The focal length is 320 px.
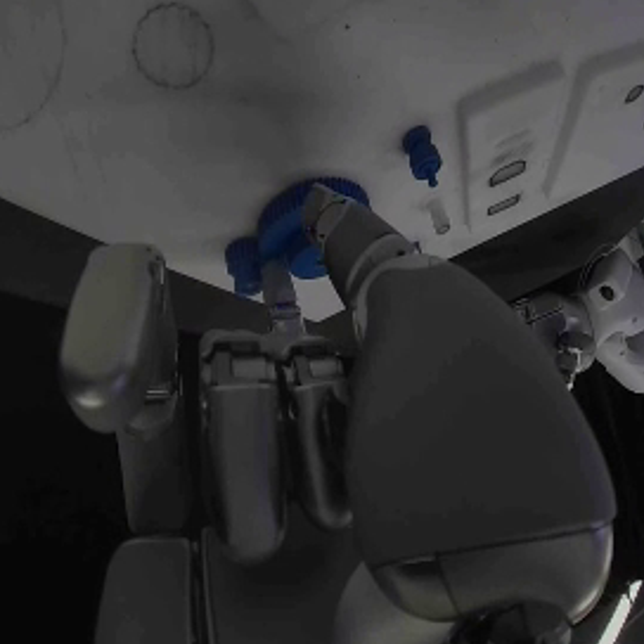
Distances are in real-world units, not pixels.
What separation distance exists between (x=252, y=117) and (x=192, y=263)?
88 millimetres

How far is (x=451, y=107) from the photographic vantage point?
0.375 ft

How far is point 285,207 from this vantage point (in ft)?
0.462

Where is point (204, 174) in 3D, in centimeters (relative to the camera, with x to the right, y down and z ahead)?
(-4.7, -4.6, 11.7)

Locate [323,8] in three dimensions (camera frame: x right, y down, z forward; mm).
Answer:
(-2, -64, 66)

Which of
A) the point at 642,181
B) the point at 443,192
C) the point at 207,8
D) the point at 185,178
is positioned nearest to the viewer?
the point at 207,8

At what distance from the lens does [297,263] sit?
16.6 cm

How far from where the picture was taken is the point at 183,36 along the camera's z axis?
0.070m

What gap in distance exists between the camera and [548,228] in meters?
0.275

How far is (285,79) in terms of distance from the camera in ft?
0.299

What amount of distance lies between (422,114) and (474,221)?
0.105 metres

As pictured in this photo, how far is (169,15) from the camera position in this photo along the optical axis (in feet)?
0.209

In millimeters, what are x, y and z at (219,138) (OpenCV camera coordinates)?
(-38, -52, 105)

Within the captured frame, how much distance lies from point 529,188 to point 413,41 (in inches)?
5.57

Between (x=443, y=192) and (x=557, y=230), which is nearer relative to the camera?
(x=443, y=192)

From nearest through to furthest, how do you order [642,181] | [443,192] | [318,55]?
[318,55] → [443,192] → [642,181]

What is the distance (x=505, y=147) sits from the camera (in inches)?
5.26

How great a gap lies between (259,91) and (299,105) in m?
0.016

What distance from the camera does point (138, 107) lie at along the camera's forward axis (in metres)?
0.084

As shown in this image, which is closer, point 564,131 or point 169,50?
point 169,50

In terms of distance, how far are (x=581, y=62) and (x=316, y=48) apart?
0.122m

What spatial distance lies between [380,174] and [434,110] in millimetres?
38

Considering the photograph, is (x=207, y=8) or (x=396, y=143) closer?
(x=207, y=8)
